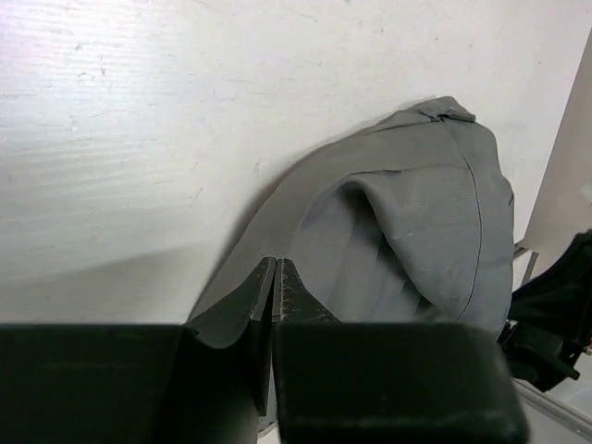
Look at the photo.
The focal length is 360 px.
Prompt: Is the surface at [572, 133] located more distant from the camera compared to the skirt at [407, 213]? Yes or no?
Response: yes

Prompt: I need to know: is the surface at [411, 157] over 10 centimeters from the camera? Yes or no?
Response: yes

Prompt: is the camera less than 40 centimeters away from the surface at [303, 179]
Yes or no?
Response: yes

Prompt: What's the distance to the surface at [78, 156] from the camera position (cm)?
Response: 15.8

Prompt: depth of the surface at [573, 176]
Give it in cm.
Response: 68.2

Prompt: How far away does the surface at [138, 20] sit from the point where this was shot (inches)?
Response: 6.1

